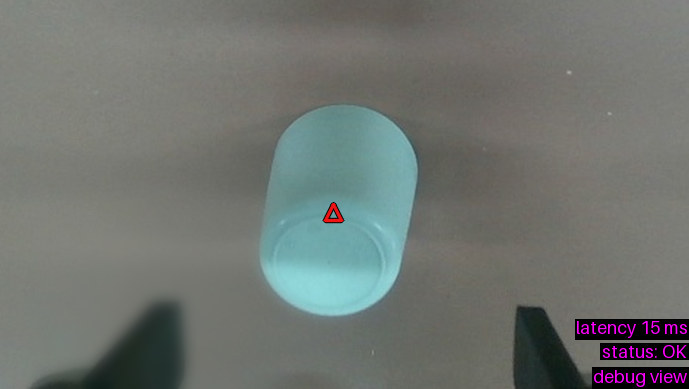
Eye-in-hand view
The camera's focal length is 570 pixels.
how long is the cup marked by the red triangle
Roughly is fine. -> 4 in
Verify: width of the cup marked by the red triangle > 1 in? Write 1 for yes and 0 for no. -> 1
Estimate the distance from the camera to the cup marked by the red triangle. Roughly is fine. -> 9 in
